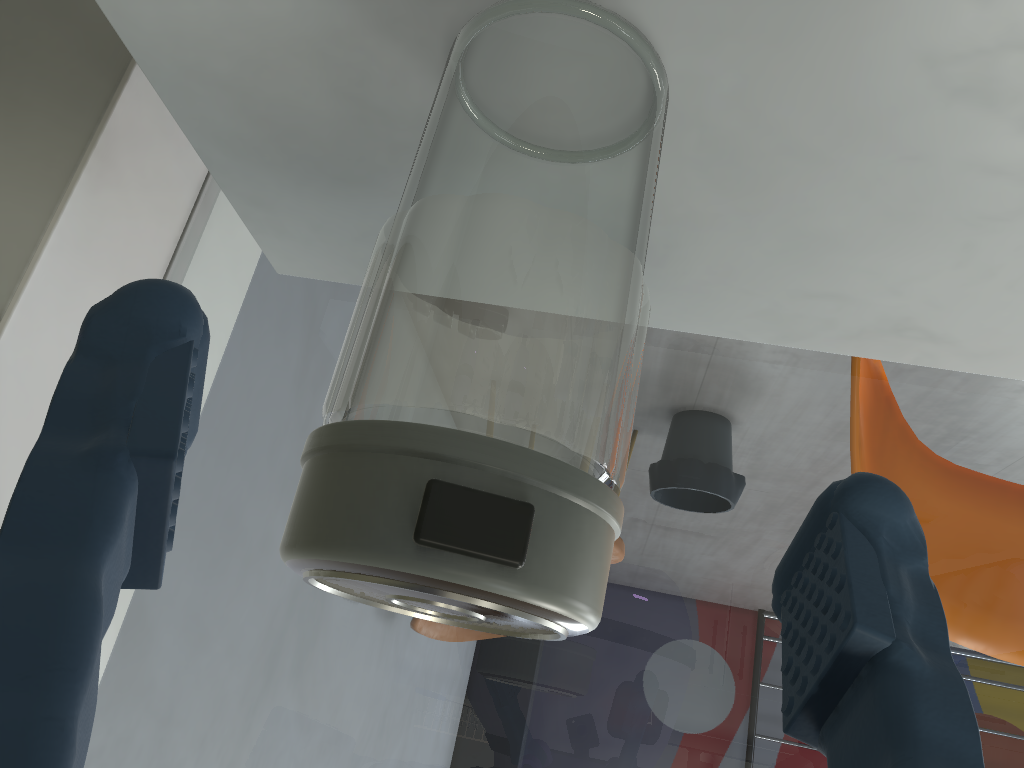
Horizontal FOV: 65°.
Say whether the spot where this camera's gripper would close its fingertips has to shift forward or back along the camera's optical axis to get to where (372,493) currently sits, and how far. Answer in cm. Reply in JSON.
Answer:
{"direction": "forward", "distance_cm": 2.3}

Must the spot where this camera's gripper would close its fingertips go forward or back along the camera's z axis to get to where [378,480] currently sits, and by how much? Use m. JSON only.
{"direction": "forward", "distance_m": 0.024}

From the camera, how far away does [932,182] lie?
0.825ft

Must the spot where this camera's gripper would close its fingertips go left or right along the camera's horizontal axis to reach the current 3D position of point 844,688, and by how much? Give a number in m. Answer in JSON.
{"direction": "right", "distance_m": 0.044}

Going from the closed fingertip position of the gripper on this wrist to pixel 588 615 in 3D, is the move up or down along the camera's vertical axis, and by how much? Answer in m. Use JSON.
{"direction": "down", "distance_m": 0.038}

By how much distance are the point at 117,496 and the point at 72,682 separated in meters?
0.024

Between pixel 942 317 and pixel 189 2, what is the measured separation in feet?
0.965

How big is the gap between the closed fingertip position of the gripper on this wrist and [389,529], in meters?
0.035

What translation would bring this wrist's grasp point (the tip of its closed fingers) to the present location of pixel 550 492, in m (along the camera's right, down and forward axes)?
(0.008, 0.011, 0.027)

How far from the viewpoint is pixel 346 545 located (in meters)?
0.156

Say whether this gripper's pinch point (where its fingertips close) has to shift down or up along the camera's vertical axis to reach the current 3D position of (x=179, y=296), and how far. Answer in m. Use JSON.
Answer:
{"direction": "up", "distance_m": 0.024}

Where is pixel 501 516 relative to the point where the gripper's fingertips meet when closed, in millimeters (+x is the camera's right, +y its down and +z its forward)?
(-2, 14, 19)

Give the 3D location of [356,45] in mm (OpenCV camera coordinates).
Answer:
(-48, -105, 248)

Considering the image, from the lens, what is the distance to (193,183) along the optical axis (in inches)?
18.22

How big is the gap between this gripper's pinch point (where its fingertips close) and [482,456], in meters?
0.024

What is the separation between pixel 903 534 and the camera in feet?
0.404

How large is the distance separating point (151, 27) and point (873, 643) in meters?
0.270

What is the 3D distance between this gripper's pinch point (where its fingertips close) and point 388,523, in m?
0.035

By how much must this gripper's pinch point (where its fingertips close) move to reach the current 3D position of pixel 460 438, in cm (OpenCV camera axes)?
(-1.0, 0.0, 2.4)

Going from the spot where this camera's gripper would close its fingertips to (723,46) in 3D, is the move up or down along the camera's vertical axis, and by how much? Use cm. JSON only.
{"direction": "up", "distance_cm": 10.4}
